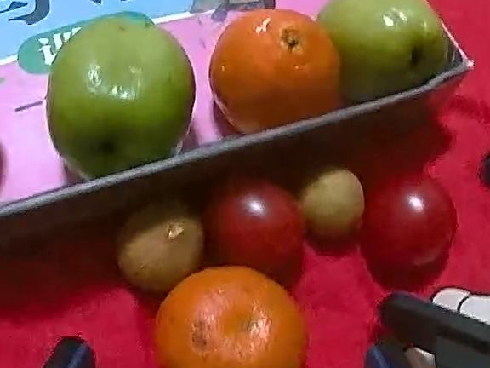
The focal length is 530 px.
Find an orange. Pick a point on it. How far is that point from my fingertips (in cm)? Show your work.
Where the fingertips would meet: at (234, 349), depth ≈ 13.1 cm
Orange: at (228, 330), depth ≈ 13.2 cm
Ahead = object depth - fingertip depth = 13.2 - 13.1 = 0.1 cm
Right of the fingertips ≈ -0.2 cm
Down from the fingertips ≈ -0.5 cm
Straight-line distance = sqrt(ahead^2 + right^2 + down^2) = sqrt(0.1^2 + (-0.2)^2 + (-0.5)^2) = 0.5 cm
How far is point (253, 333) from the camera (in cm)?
13.4
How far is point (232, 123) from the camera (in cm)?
16.4
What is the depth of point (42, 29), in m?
0.181
